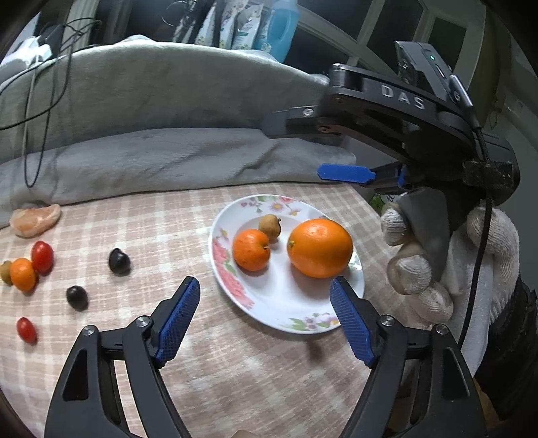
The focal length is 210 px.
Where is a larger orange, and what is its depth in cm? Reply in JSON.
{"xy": [320, 245], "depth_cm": 19.4}
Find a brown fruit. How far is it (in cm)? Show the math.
Pixel: (269, 224)
Opposite edges: (262, 217), (279, 234)
Span in the image = √((279 − 262)² + (234 − 217)²) = 24 px
True span ≈ 2.8 cm
Depth = focal length × true span / span in the image = 210 × 2.8 / 24 = 24.5 cm
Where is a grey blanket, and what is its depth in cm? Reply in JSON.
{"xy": [116, 139], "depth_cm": 20.4}
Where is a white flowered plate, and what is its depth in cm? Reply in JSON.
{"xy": [290, 302], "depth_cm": 19.9}
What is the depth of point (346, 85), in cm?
6.7
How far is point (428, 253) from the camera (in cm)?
9.5
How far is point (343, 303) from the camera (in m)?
0.096
